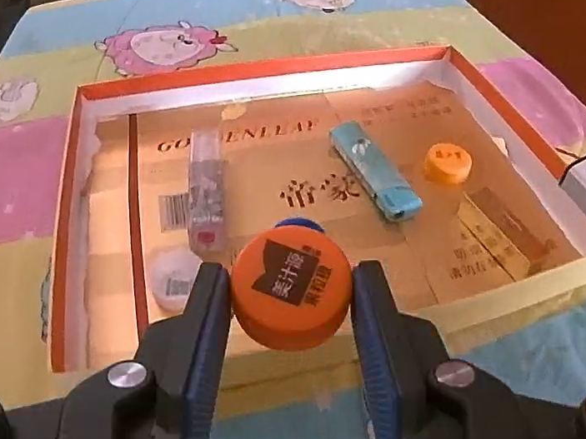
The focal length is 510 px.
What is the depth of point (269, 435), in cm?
19.4
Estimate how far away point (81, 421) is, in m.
0.07
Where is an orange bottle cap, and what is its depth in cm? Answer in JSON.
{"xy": [290, 278], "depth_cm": 11.8}
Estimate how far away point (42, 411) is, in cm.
7.2
